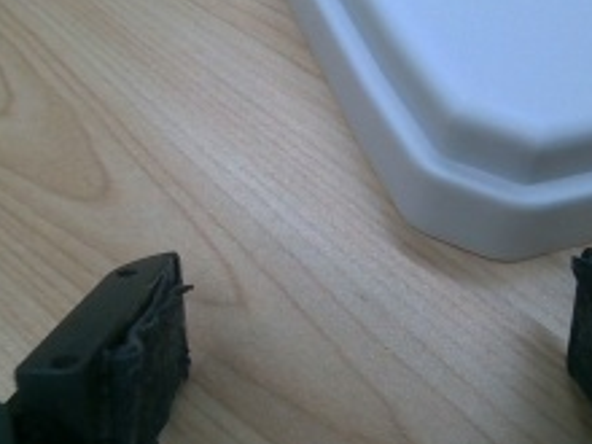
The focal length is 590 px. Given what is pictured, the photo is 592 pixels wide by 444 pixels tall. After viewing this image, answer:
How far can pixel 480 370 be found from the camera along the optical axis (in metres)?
0.10

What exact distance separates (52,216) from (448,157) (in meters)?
0.08

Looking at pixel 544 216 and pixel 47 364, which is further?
pixel 544 216

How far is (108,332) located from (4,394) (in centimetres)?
4.9

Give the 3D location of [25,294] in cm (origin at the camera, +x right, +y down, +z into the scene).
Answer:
(-5.1, 1.4, 11.3)

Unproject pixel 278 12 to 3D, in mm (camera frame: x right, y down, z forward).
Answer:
(-4, -55, 155)

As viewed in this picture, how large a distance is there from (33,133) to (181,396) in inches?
2.83

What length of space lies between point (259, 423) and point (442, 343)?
36mm

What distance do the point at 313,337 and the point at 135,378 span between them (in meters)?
0.04

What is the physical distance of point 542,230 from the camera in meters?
0.10

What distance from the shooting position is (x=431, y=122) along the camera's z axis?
4.03 inches

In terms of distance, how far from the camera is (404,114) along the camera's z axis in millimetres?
109

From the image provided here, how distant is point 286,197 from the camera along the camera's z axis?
123 millimetres

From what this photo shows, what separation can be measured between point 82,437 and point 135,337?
12 mm

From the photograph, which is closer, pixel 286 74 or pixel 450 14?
pixel 450 14

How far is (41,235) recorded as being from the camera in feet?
0.39

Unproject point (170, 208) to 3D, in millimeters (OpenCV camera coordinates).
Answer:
(-26, -3, 123)

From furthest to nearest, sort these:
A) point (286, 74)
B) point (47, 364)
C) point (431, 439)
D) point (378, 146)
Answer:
point (286, 74) > point (378, 146) > point (431, 439) > point (47, 364)

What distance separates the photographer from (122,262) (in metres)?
0.12

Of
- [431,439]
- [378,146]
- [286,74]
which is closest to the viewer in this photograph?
[431,439]

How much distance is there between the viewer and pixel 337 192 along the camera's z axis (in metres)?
0.12

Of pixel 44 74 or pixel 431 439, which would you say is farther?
pixel 44 74

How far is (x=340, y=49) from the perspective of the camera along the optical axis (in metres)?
0.12
